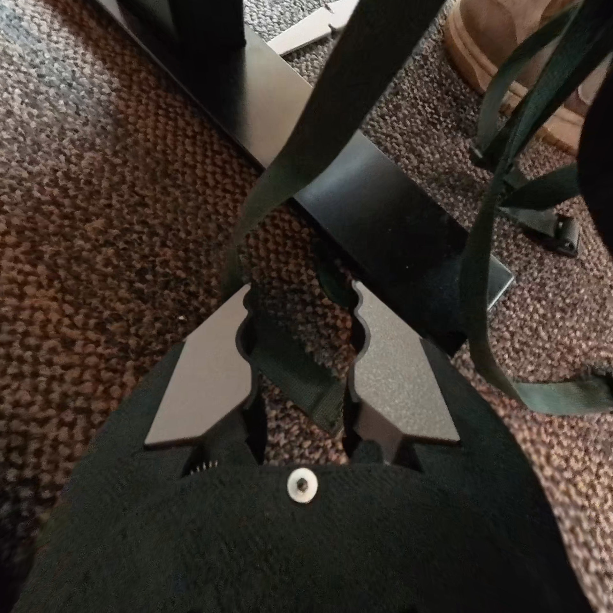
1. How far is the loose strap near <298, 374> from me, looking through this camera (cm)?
14.8cm
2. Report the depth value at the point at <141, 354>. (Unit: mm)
137mm
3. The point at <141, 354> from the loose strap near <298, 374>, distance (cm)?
8.5cm
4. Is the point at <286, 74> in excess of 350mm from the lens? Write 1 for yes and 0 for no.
0
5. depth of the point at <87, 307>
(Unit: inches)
5.5in
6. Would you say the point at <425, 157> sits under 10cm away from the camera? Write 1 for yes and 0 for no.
0
